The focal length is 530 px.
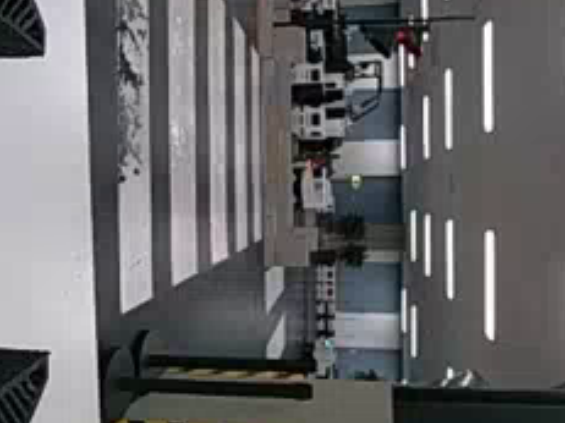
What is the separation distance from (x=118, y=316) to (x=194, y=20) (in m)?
2.19

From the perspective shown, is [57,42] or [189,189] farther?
[189,189]

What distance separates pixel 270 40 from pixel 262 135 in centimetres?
117.1

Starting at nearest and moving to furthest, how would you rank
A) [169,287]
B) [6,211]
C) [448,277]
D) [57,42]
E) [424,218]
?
[6,211], [57,42], [169,287], [448,277], [424,218]

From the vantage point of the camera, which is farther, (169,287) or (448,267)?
(448,267)

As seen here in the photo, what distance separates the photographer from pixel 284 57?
670.8 cm

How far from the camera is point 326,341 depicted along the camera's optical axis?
512.65 inches

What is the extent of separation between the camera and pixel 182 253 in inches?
132.38

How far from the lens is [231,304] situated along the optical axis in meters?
4.79

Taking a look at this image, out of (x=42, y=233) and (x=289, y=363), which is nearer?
(x=42, y=233)

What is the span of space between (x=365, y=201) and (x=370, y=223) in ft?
1.77

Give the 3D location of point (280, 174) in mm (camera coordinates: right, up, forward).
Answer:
(-50, 503, 7271)

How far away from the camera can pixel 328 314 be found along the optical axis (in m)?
13.24

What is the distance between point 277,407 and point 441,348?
7.16 m

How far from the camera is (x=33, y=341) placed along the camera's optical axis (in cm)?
49.0

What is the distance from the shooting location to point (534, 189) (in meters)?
4.83

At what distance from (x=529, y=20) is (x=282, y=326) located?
5462 mm

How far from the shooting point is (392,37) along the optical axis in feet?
20.69

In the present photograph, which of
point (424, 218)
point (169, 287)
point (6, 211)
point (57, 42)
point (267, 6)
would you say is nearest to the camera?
point (6, 211)

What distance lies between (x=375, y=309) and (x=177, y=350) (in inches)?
404.40

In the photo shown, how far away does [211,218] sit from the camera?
4.12 meters

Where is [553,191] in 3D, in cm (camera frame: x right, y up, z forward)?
(215.2, 15.9, 437.5)

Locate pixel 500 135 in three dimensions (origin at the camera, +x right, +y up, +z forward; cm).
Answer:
(230.7, 81.3, 581.4)
